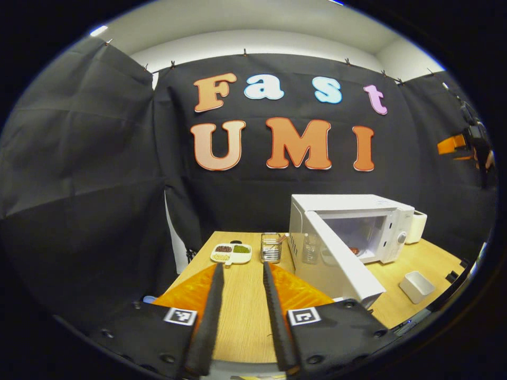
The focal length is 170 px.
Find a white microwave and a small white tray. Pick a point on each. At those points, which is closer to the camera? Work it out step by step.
White microwave: pixel (369, 234), depth ≈ 49.0 cm
Small white tray: pixel (231, 257), depth ≈ 59.9 cm
Compare the depths: 49.0 < 59.9
Answer: white microwave
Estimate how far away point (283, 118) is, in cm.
80.9
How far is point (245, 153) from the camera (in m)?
0.878
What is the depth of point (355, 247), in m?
0.515
